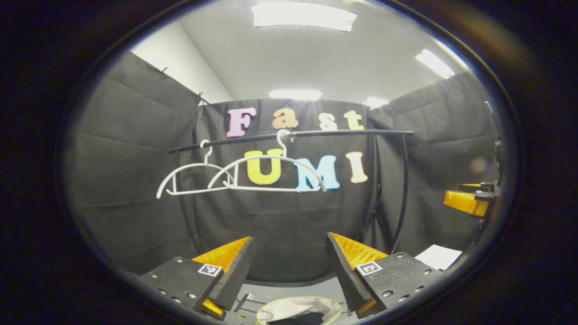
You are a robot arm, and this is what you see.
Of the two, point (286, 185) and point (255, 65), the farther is point (255, 65).
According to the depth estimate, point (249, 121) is 123.2 cm from the camera.
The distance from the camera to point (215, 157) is 115.4 cm.
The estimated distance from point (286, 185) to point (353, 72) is 225.9 cm.
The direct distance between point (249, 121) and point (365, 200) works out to 128.1 cm.
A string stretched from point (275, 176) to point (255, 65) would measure 206.9 cm.
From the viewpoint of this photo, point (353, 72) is 171.7 cm away.
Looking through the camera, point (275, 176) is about 109.8 cm away.
